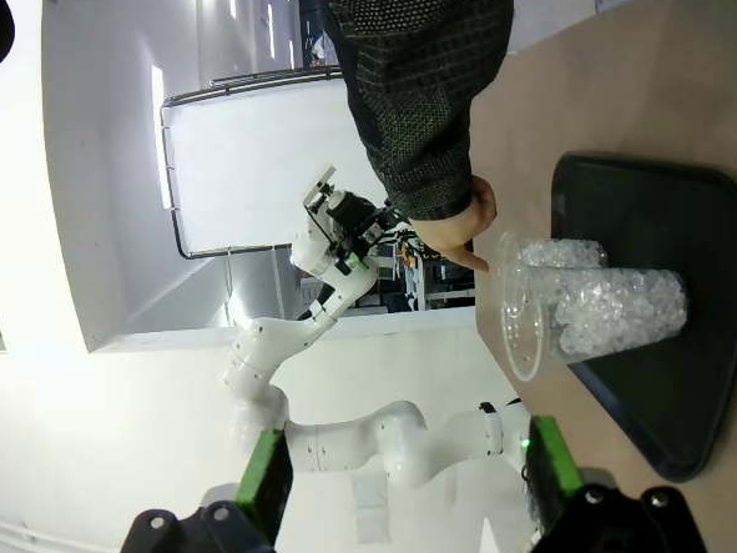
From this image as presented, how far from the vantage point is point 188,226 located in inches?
93.97

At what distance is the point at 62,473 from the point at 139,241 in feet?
5.020

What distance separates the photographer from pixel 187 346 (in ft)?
6.380

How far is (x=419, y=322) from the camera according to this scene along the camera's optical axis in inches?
78.49

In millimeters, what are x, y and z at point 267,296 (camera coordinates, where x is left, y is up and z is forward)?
(1360, -264, 5889)

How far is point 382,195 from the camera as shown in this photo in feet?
7.670

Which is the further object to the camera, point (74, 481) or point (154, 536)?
point (74, 481)

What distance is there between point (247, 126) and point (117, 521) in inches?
94.79

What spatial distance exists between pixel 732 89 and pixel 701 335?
19.1cm

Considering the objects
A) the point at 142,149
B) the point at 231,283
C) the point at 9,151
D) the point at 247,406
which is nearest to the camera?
the point at 247,406

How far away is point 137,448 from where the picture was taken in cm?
197.3

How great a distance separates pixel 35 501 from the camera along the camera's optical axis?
2016 mm

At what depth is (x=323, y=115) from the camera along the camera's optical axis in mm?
2271

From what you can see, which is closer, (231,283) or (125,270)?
(125,270)

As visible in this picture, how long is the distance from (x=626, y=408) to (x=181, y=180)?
2443 mm

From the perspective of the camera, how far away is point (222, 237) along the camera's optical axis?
2401 millimetres

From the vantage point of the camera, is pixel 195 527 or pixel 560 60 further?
pixel 560 60

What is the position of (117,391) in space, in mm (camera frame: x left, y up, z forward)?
(1243, -555, 1914)

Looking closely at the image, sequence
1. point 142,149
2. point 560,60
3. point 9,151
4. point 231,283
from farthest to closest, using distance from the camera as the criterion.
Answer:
point 231,283 → point 142,149 → point 9,151 → point 560,60

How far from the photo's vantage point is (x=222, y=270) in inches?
164.80

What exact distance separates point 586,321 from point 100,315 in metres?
2.436

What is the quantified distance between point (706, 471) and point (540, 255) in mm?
267

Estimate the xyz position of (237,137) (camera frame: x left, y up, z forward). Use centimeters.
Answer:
(71.7, 76.2, 229.7)
